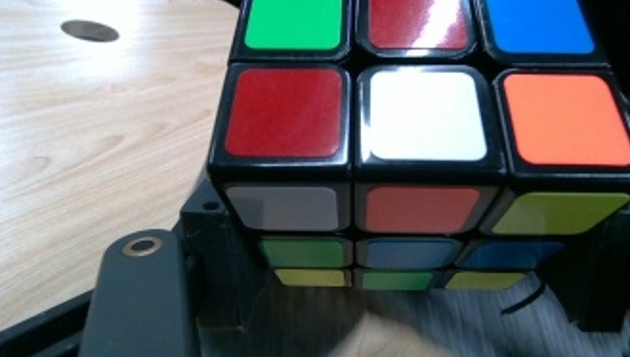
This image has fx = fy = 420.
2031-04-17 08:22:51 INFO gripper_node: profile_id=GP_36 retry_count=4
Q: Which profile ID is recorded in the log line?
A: The profile ID recorded in the log line is GP_36.
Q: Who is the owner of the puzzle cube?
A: The photo does not show who owns the puzzle cube, so I cannot tell.
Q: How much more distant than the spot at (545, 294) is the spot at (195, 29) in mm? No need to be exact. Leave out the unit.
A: 197
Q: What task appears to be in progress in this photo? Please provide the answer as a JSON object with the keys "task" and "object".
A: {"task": "holding or manipulating a puzzle with a gripper", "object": "Rubik's-style cube"}
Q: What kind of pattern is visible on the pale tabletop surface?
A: A light wood grain
